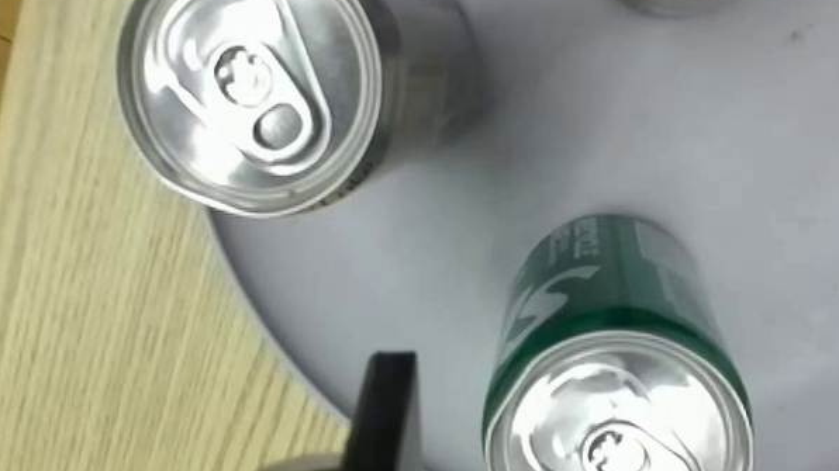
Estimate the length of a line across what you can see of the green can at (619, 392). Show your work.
Real size: about 5.2 cm
Edges: (487, 392), (745, 392)
Apparent size = 745 - 487 = 258 px
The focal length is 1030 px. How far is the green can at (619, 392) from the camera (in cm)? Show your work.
Distance = focal length * real size / apparent size = 1030 * 5.2 / 258 = 20.8 cm
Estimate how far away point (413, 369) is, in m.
0.152
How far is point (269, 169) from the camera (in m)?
0.200
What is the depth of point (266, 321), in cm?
31.3
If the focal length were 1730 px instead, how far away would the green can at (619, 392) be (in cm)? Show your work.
Distance = focal length * real size / apparent size = 1730 * 5.2 / 258 = 34.9 cm
